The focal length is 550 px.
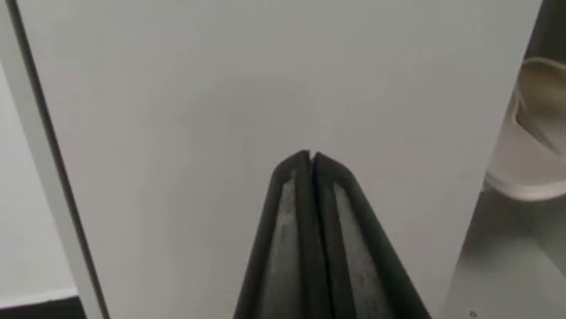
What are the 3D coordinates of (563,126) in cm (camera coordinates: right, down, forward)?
(27.1, -3.1, 52.9)

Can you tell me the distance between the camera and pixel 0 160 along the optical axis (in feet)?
2.14

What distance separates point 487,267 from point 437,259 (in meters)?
0.31

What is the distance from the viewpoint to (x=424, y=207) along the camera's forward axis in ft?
1.25

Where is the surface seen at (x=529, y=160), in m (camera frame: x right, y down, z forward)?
(0.220, 0.001, 0.486)

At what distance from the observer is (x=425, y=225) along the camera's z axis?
1.295 ft

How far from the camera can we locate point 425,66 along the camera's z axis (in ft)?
1.03

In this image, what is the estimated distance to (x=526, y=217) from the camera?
734 millimetres

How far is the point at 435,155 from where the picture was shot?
35.6cm

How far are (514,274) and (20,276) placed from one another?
0.67m

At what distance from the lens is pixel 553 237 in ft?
2.27

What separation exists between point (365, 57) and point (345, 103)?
29 mm

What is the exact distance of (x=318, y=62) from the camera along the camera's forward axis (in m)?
0.29

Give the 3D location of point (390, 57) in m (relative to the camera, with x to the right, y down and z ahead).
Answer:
(0.059, -0.055, 0.304)

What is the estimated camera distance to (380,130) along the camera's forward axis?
0.33 metres
